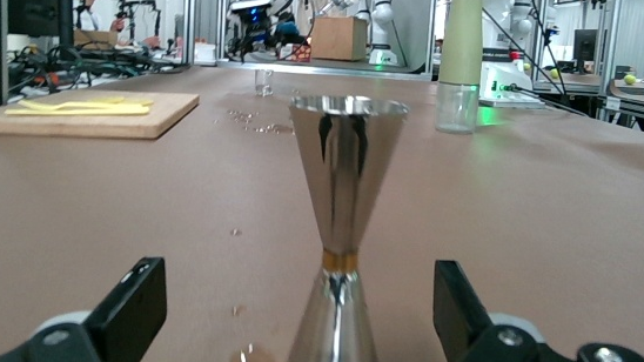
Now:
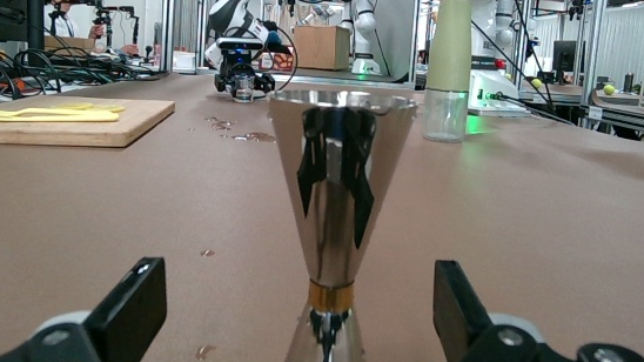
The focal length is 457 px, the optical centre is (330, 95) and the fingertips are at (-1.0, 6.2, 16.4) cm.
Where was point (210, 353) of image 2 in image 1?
[242, 311]
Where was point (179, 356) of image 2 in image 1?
[217, 313]
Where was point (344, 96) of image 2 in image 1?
[351, 102]
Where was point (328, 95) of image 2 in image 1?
[338, 101]
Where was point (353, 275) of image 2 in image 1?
[358, 246]
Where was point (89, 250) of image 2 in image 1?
[135, 230]
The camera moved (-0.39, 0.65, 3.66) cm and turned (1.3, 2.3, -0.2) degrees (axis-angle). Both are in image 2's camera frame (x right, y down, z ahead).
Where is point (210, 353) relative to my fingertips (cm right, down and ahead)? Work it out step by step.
Same point in image 1: (242, 311)
Lens distortion: small
Without the rotation = (242, 311) rotated by (-1.3, -2.3, 0.2) degrees = (221, 325)
Shift in y = 325 - 353 = -28 px
Pixels from centre = 325 - 95 = 230 px
Depth = (focal length × move down - pixels from centre × move ahead) / shift = (457 × 0.65 - 230 × 3.66) / (-28) = (297.05 - 841.8) / (-28) = -544.75 / (-28) = 19.5 cm
Right of the camera = (x - centre x) × depth / focal length = (210 - 330) × 19.5 / 457 = -5.1 cm
Down from the camera = (y - centre y) × depth / focal length = (353 - 95) × 19.5 / 457 = 11.0 cm
Offset = (right, down, depth) - fingertips = (-5.1, 11.0, 19.5) - (-1.0, 6.2, 16.4) = (-4.1, 4.8, 3.1) cm
Between the fingers? no
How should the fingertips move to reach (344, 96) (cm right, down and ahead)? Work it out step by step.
Same point in image 1: (351, 102)
Lens distortion: small
Without the rotation = (351, 102) rotated by (-1.3, -2.3, 0.2) degrees = (333, 112)
Shift in y = 112 - 96 = 16 px
Pixels from centre = 112 - 95 = 17 px
Depth = (focal length × move down - pixels from centre × move ahead) / shift = (457 × 0.65 - 17 × 3.66) / 16 = (297.05 - 62.22) / 16 = 234.83 / 16 = 14.7 cm
Right of the camera = (x - centre x) × depth / focal length = (344 - 330) × 14.7 / 457 = 0.5 cm
Down from the camera = (y - centre y) × depth / focal length = (96 - 95) × 14.7 / 457 = 0.0 cm
Offset = (right, down, depth) - fingertips = (0.5, 0.0, 14.7) - (-1.0, 6.2, 16.4) = (1.5, -6.2, -1.7) cm
Between the fingers? no
